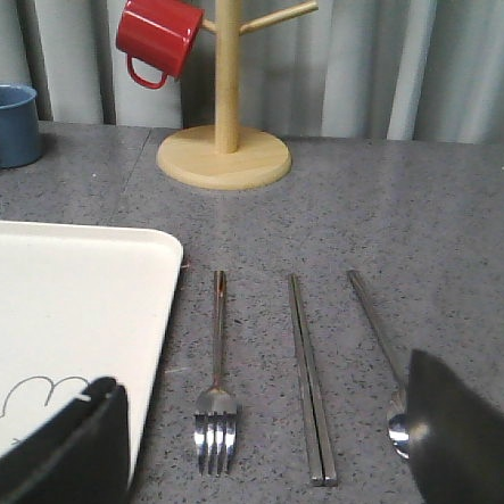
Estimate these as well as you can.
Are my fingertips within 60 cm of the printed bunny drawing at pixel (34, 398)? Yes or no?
Yes
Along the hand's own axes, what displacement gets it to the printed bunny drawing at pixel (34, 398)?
Left: 14.0 cm; down: 12.6 cm; forward: 18.9 cm
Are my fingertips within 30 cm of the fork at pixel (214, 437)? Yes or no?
Yes
